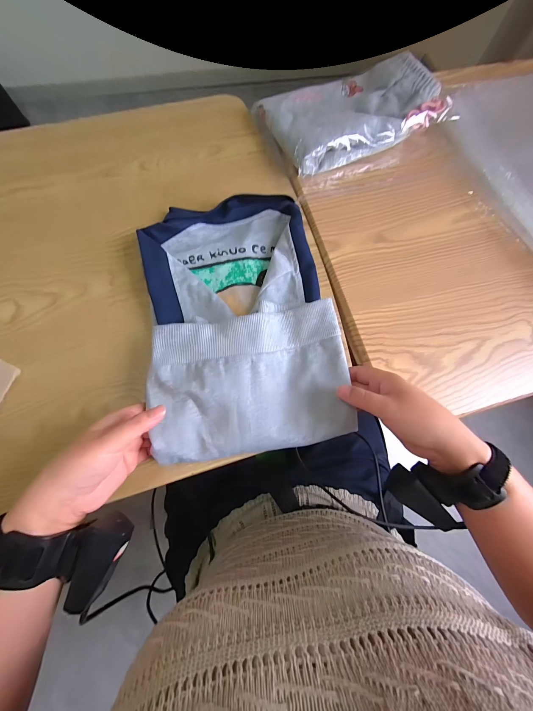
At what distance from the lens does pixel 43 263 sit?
38.4 cm

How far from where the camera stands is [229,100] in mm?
482

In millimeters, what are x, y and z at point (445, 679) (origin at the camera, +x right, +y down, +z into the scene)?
(90, 164, 137)

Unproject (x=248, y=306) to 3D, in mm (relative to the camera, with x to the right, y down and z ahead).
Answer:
(-25, -66, 366)

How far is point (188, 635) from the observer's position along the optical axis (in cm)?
17.6

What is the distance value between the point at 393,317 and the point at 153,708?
1.344ft

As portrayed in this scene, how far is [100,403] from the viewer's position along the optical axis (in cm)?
33.5

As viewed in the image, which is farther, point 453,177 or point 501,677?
point 453,177

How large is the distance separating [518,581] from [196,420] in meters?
0.341

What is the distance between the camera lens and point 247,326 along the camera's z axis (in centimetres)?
30.6

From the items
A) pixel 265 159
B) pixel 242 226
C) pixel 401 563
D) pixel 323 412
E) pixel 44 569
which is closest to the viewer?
pixel 401 563

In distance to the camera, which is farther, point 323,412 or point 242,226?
point 242,226

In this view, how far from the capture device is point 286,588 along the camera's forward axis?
19.7 centimetres

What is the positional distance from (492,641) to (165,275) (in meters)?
0.419

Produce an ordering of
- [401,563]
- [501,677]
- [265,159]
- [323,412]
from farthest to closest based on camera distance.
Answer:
[265,159]
[323,412]
[401,563]
[501,677]

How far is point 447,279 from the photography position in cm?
39.9

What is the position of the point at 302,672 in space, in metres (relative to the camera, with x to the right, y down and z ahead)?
(0.020, 0.176, 0.150)

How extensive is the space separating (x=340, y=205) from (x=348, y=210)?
0.61 inches

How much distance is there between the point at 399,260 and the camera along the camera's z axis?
40.2cm

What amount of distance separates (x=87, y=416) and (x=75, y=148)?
430mm

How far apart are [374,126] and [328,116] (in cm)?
7.2

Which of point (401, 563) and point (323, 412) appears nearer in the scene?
point (401, 563)

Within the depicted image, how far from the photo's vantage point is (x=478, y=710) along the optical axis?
125 millimetres
